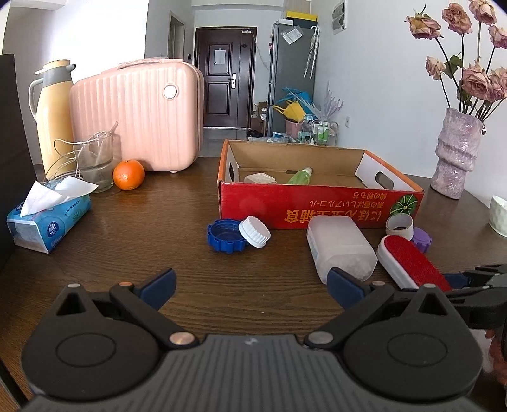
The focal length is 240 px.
Which way should the red cardboard box at (356, 196) slide to reach the farther side edge of the photo, left or right? Left
Excluding the object nearer the right edge of the view, which one remains, the blue tissue pack at (50, 226) or the blue cap at (224, 236)? The blue tissue pack
